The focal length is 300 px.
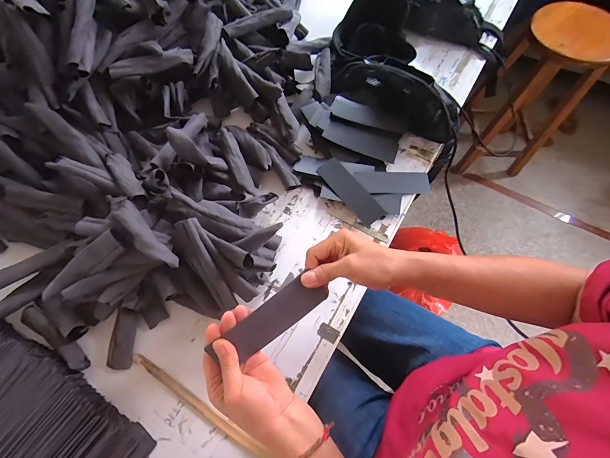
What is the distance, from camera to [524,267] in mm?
360

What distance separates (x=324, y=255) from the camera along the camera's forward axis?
0.369 metres

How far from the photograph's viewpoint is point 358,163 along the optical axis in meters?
0.601

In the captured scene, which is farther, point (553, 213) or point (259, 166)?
point (553, 213)

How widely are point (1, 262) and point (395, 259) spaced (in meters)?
0.681

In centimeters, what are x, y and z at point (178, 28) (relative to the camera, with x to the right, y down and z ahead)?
(-27.5, -43.4, 65.2)

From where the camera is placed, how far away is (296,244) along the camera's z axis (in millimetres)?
544

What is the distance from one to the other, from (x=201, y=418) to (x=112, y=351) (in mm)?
177

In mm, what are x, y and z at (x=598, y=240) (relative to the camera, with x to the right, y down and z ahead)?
(1280, 52, 1308)

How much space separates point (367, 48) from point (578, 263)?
1.364 m

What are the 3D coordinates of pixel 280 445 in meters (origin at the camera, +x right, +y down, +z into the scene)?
(-0.026, 0.224, 0.312)

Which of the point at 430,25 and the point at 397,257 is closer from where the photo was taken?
the point at 397,257

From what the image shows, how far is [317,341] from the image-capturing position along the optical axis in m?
0.477

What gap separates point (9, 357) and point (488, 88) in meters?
1.118

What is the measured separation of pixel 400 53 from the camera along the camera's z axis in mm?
696

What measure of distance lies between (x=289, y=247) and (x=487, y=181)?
129.3cm

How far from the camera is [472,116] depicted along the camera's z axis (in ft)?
4.729

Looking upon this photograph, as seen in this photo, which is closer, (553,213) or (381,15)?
(381,15)

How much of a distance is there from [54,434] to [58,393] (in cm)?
5.0

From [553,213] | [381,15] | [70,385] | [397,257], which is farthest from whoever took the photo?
[553,213]

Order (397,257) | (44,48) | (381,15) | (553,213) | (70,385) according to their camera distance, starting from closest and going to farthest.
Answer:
(397,257), (70,385), (44,48), (381,15), (553,213)

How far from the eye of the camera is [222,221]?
476 mm

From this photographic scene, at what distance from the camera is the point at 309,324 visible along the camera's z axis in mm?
486
